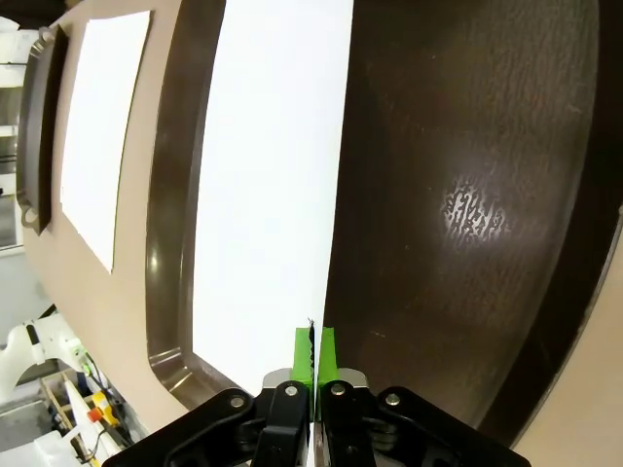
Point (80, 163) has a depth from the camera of 40.3 centimeters.
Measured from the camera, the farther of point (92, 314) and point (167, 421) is point (92, 314).
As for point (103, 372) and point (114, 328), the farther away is point (103, 372).
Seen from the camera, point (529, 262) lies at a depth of 14.2 centimeters.
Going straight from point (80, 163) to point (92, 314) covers 22.3 centimeters.
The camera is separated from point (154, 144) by 24.3 centimeters.
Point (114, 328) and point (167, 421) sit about 14.2 centimeters from each other.
